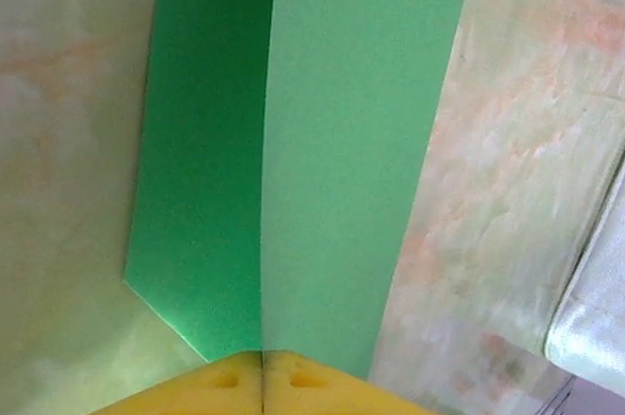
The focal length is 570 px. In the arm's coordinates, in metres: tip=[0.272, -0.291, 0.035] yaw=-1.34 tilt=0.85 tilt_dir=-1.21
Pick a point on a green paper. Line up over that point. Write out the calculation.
Green paper: pixel (194, 248)
Going straight down, the gripper lands at: (177, 291)
Error right in the picture ≈ -0.008 m (measured in the arm's xy plane; from this camera angle, the point appears right of the landing spot)
Error up in the picture ≈ 0.019 m
Picture right, in the arm's axes = (cos(yaw), sin(yaw)) = (cos(-1.34), sin(-1.34)) = (0.229, -0.973)
Picture up, in the arm's axes = (-sin(yaw), cos(yaw)) = (0.973, 0.229)
Move = error right × picture right + error up × picture up = -0.008 × (0.229, -0.973) + 0.019 × (0.973, 0.229) = (0.017, 0.012) m
Goal = tip + move = (0.272, -0.291) + (0.017, 0.012) = (0.289, -0.279) m
Distance to move = √(0.017² + 0.012²) = 0.021 m
Lined up before moving (within 0.02 m)? 0.021 ≥ 0.02, so no
